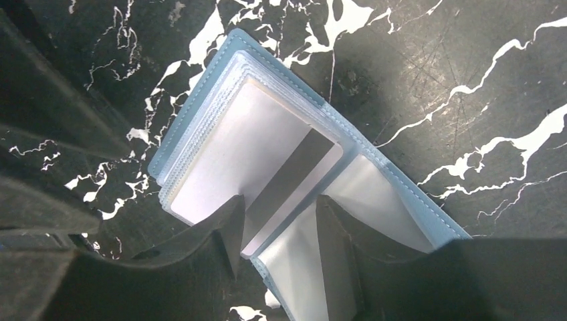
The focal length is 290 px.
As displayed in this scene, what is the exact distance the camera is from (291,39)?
0.139 meters

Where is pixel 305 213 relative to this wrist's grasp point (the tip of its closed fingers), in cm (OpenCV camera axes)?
(1.9, 0.9, 0.6)

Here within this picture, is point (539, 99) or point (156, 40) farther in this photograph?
point (156, 40)

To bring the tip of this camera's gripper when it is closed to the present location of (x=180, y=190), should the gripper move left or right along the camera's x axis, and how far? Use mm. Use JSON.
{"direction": "left", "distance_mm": 47}

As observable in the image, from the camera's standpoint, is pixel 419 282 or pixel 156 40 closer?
pixel 419 282

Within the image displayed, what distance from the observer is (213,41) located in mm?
149

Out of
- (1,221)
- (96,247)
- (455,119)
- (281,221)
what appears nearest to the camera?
(1,221)

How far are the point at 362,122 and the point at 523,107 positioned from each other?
0.067 meters

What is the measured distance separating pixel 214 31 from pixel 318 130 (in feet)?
0.245

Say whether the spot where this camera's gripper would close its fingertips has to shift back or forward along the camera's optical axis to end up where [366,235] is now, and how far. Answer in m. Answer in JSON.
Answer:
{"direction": "back", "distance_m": 0.060}

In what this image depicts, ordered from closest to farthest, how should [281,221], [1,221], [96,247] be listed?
1. [1,221]
2. [281,221]
3. [96,247]

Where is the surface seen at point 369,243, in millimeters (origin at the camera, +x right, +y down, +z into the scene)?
(24, 22, 81)

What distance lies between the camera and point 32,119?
0.432 feet

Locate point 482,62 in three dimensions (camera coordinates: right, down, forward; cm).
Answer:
(8.4, -4.3, 12.2)

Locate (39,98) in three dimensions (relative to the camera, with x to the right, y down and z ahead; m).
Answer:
(-0.107, -0.028, 0.125)

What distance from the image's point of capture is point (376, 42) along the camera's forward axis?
13.0 cm

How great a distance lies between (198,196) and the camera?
15.3 centimetres

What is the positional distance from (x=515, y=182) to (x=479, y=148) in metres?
0.024

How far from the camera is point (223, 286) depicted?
0.081m

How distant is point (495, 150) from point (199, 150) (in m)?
0.139

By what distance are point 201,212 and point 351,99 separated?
0.321ft

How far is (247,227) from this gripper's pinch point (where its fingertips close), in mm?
22

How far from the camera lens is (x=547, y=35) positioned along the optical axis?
11.4 cm

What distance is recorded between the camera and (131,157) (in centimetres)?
18.6

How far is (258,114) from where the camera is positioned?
0.132 meters

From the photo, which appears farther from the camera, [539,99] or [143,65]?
[143,65]

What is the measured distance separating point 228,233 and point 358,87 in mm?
91
